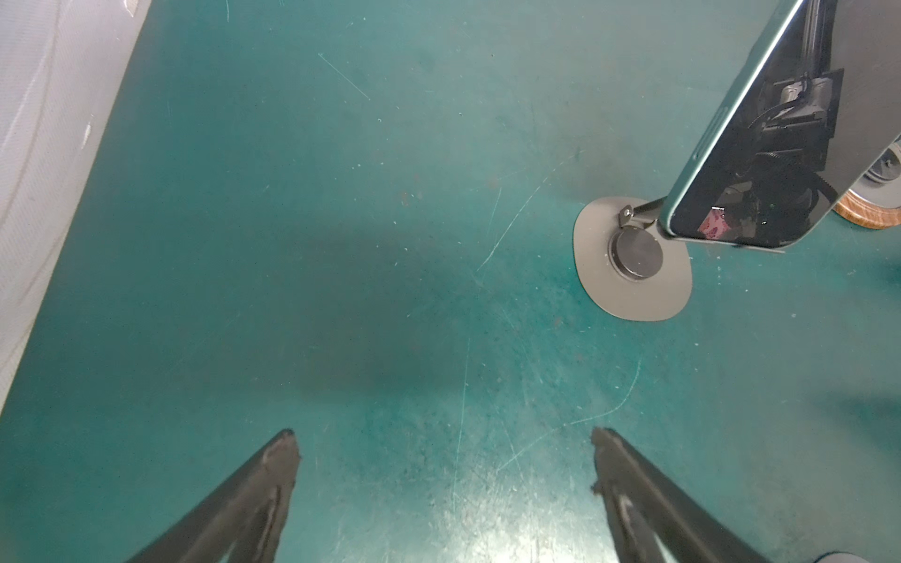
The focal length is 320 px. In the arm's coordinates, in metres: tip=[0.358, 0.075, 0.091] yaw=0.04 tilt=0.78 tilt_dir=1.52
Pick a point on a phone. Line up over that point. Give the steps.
Phone: pixel (805, 122)
Where the gripper would land: (428, 422)
Error right in the picture ≈ 0.138 m
Error up in the picture ≈ 0.108 m
Picture right, in the arm's axes = (cos(yaw), sin(yaw)) = (cos(0.04), sin(0.04)) = (0.999, 0.040)
Picture up, in the arm's axes = (-sin(yaw), cos(yaw)) = (-0.040, 0.999)
Move = error right * picture right + error up * picture up = 0.138 * (0.999, 0.040) + 0.108 * (-0.040, 0.999) = (0.134, 0.113) m
Goal = tip + move = (0.358, 0.075) + (0.134, 0.113) = (0.492, 0.188) m
Length of the move = sqrt(0.134^2 + 0.113^2) = 0.175 m
Lined up already (within 0.02 m)? 0.175 >= 0.02, so no
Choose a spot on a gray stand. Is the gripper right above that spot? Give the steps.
Gray stand: pixel (633, 266)
Where the gripper would land: (428, 422)
Error right in the picture ≈ 0.134 m
Error up in the picture ≈ 0.087 m
Picture right, in the arm's axes = (cos(yaw), sin(yaw)) = (cos(0.04), sin(0.04)) = (0.999, 0.040)
Picture up, in the arm's axes = (-sin(yaw), cos(yaw)) = (-0.040, 0.999)
Move = error right * picture right + error up * picture up = 0.134 * (0.999, 0.040) + 0.087 * (-0.040, 0.999) = (0.130, 0.092) m
Goal = tip + move = (0.358, 0.075) + (0.130, 0.092) = (0.488, 0.167) m
Length of the move = sqrt(0.130^2 + 0.092^2) = 0.159 m
Lined up (within 0.02 m)? 0.159 >= 0.02, so no
